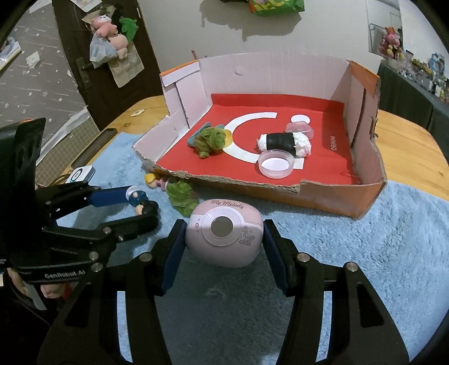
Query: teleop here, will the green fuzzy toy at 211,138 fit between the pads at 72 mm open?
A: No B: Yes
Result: B
